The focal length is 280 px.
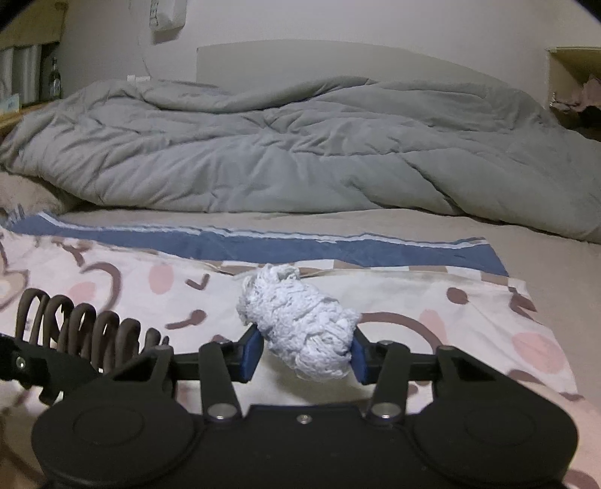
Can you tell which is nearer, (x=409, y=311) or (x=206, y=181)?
(x=409, y=311)

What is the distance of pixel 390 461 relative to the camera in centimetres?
4.0

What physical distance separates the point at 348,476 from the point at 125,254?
0.343m

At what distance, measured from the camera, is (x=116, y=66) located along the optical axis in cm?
76.2

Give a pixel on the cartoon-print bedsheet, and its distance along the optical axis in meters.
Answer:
(431, 301), 0.239 meters

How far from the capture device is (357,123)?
479mm

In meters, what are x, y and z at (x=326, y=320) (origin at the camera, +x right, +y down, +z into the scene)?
(0.009, 0.025, 0.122)

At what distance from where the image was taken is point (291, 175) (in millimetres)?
451

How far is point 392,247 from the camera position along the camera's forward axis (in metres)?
0.338

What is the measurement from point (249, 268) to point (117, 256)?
17.3 centimetres

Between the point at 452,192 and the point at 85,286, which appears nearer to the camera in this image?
the point at 85,286

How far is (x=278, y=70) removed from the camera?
78.0 centimetres

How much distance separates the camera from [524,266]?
312mm

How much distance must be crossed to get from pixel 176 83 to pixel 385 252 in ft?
2.915

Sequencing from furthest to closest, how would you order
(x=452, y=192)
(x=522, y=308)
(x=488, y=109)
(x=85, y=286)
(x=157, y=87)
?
(x=157, y=87) → (x=488, y=109) → (x=452, y=192) → (x=85, y=286) → (x=522, y=308)

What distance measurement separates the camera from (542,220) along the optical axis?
0.411 m

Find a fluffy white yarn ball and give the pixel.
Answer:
(300,324)

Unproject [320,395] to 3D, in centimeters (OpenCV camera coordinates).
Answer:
(1.0, 8.9, 17.3)

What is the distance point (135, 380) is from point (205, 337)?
0.504 feet
